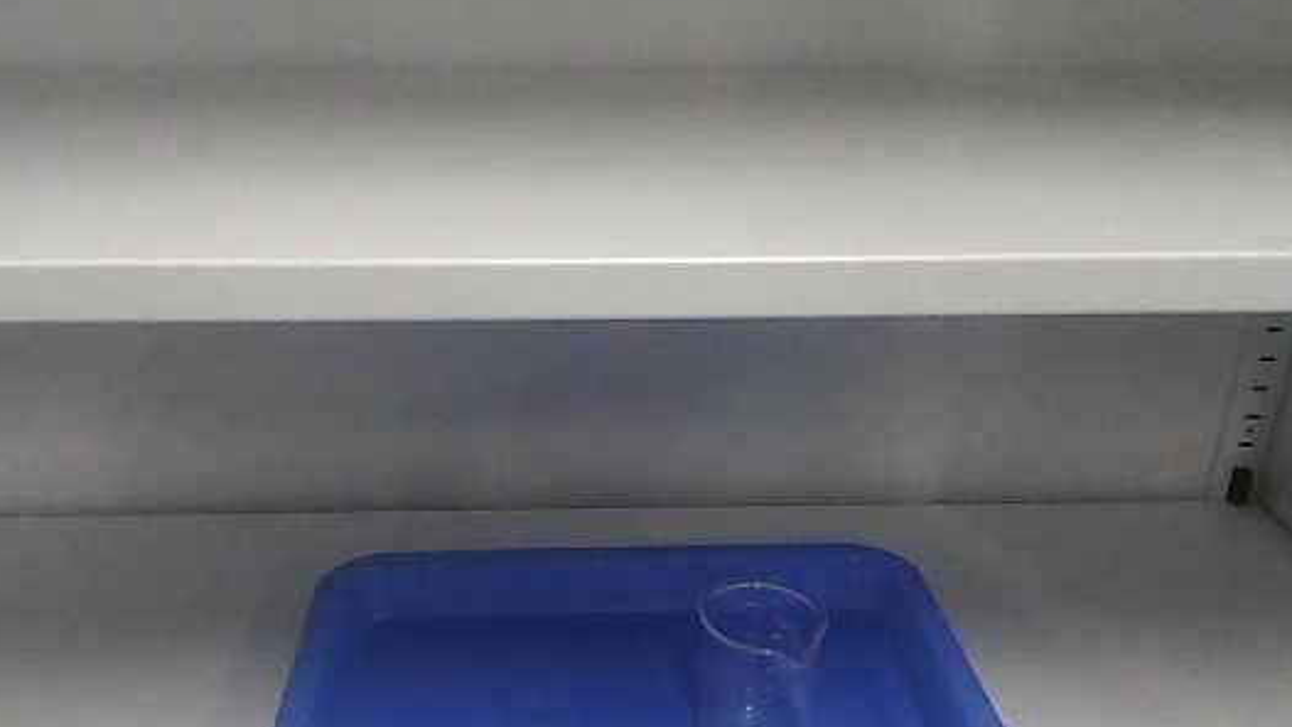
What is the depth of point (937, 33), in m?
0.693
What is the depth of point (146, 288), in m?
0.359
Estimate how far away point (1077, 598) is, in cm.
71.3
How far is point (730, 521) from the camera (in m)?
0.779
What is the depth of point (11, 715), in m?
0.606
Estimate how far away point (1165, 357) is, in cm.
78.1
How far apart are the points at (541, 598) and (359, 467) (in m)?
0.184
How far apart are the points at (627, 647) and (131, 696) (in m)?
0.259
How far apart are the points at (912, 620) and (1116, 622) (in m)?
0.138
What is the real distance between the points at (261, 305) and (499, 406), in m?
0.421
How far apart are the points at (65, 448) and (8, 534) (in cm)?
6.4
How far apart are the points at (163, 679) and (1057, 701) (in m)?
0.465
